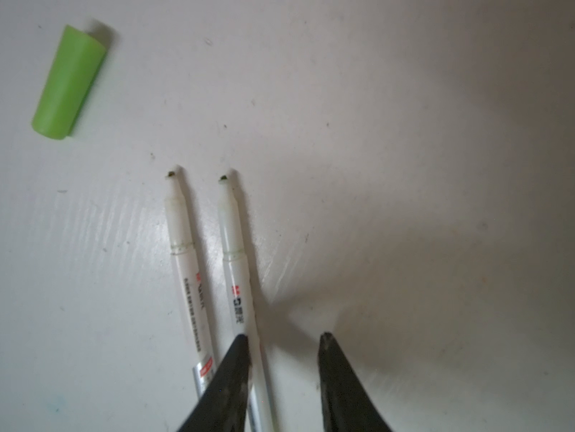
**Question:** Guess how far the green cap located at column 67, row 81 is from the lens.
**Answer:** 88 millimetres

**Question:** Report the point-to-point distance between point column 326, row 108 and the green cap located at column 67, row 81.
**Answer:** 99 millimetres

**Question:** Point column 44, row 105 — depth?
**Answer:** 90 millimetres

**Question:** Point column 555, row 164 is how far from the camera?
**Answer:** 89 millimetres

**Question:** When you look at this photo, can you tell me which of the two, point column 105, row 361 or point column 350, row 117, is positioned farther away from the camera that took it?
**Answer:** Point column 105, row 361

**Question:** From where this photo was taken, how far away is point column 309, row 106?
**Answer:** 90 millimetres

